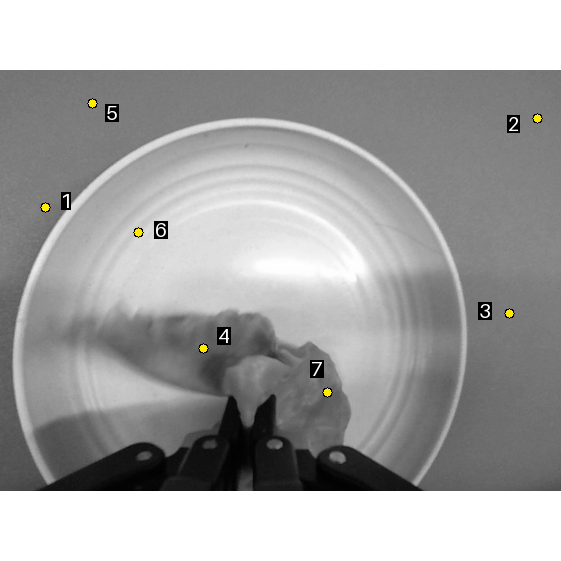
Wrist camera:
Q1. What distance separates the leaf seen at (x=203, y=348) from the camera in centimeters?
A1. 14.9

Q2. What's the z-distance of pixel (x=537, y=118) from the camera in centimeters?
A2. 23.0

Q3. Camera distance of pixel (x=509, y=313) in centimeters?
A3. 22.5

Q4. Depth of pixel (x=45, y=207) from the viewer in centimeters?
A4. 15.6

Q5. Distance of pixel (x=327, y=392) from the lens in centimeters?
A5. 14.8

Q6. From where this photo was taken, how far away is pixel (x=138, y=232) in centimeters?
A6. 15.8

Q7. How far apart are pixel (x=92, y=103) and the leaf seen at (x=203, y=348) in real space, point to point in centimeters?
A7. 11.6

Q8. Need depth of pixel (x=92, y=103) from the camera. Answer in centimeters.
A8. 16.1

